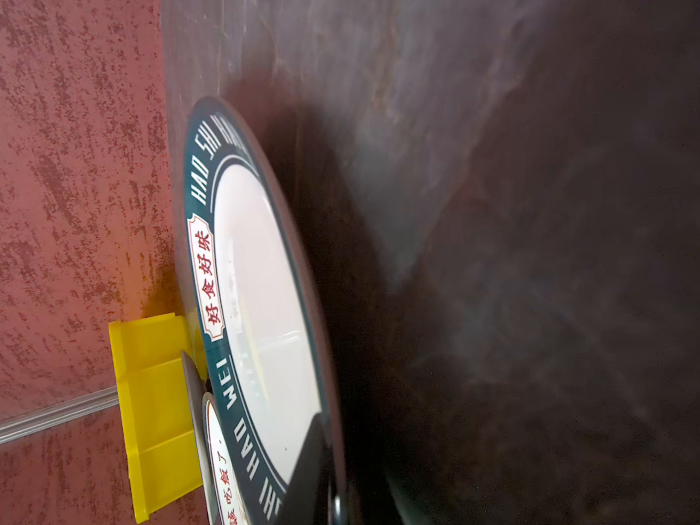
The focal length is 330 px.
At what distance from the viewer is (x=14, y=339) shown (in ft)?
1.739

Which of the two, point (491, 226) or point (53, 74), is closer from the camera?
point (491, 226)

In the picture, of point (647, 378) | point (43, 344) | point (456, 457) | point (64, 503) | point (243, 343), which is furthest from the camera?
point (64, 503)

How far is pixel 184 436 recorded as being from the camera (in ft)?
1.468

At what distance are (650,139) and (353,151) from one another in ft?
0.176

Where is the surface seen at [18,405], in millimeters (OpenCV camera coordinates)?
(-740, 298, 698)

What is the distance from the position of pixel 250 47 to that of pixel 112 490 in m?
0.997

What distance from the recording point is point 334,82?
79mm

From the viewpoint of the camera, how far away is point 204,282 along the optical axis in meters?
0.207

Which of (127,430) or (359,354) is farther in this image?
(127,430)

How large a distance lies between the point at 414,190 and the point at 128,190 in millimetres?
481

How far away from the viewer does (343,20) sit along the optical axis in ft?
0.236

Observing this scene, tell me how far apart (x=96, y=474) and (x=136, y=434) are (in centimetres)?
53.0

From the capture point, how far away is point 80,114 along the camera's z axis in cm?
32.6

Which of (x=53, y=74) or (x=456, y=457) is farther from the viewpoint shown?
(x=53, y=74)

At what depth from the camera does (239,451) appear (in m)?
0.187

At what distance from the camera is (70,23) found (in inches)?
10.61

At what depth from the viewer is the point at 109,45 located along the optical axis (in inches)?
11.62

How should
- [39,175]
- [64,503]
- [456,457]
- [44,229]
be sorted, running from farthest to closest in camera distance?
[64,503] → [44,229] → [39,175] → [456,457]

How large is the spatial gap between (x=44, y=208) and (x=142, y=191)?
4.32 inches

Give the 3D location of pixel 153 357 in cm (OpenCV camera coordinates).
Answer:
(-28.4, 12.6, 45.9)

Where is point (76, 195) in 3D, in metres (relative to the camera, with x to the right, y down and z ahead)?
(-0.348, -0.081, 0.391)

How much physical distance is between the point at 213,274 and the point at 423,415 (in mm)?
163
